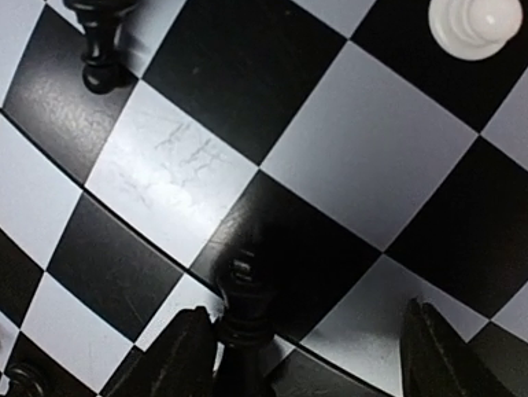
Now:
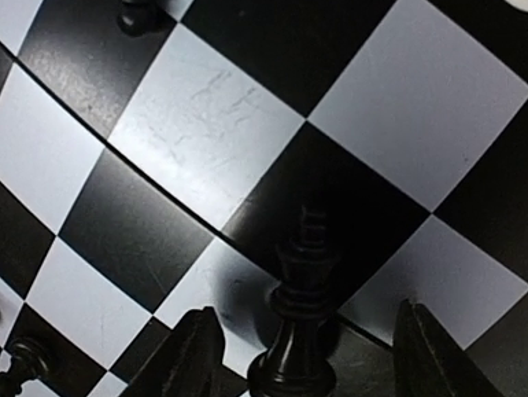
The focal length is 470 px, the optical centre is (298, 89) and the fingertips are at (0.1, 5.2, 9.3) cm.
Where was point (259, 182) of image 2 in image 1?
[220, 224]
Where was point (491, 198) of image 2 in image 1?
[441, 238]
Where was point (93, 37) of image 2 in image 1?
[67, 91]
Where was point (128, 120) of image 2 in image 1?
[101, 167]
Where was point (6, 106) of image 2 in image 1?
out of view
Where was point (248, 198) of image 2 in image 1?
[211, 239]
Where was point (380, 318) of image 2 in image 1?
[342, 349]
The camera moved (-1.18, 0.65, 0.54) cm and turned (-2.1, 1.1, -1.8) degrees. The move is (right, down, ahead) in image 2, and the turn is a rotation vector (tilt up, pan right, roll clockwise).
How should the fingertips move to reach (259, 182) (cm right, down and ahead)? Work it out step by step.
In image 1: (220, 224)
Lens distortion: small
Without the rotation = (220, 224) rotated by (2.1, -1.1, 1.8) degrees = (208, 203)
Parallax in x = 208 - 259 = -51 px
Pixels from centre = 208 - 298 = -90 px
Depth = (focal length * move right - pixels from centre * move ahead) / parallax = (470 * (-1.18) - (-90) * 0.54) / (-51) = (-554.6 - (-48.6)) / (-51) = -506 / (-51) = 9.9 cm
Right of the camera = (x - centre x) * depth / focal length = (259 - 298) * 9.9 / 470 = -0.8 cm
Down from the camera = (y - centre y) * depth / focal length = (182 - 89) * 9.9 / 470 = 2.0 cm
From the fingertips = (right, down, depth) - fingertips = (-0.8, 2.0, 9.9) - (0.1, 5.2, 9.3) = (-0.9, -3.2, 0.6) cm
Between the fingers? no
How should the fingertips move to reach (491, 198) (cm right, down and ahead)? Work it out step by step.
In image 1: (441, 238)
Lens distortion: too large to triangulate
Estimated depth ~ 8.7 cm
Right of the camera ~ 3.9 cm
Down from the camera ~ 2.2 cm
From the fingertips = (right, down, depth) - fingertips = (3.9, 2.2, 8.7) - (0.1, 5.2, 9.3) = (3.8, -3.0, -0.6) cm
Between the fingers? no
